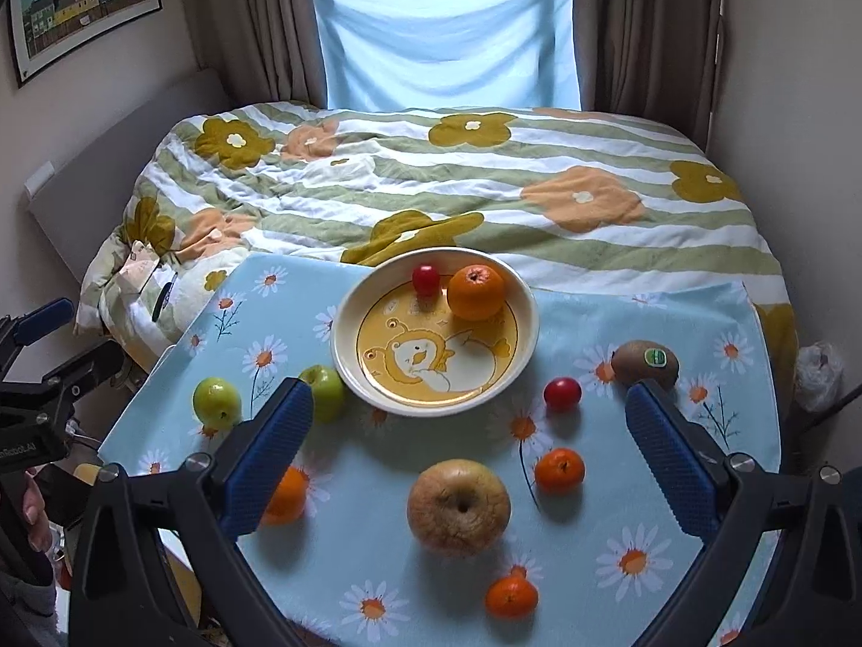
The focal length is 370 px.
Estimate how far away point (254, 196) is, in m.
1.00
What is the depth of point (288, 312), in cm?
41.7
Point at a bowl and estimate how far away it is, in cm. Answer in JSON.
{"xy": [404, 351], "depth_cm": 36.0}
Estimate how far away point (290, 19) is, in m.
1.14
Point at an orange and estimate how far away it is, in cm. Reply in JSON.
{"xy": [477, 289], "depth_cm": 35.4}
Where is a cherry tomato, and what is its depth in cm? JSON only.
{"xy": [561, 392], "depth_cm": 29.7}
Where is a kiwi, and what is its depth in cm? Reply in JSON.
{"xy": [638, 360], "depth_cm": 29.8}
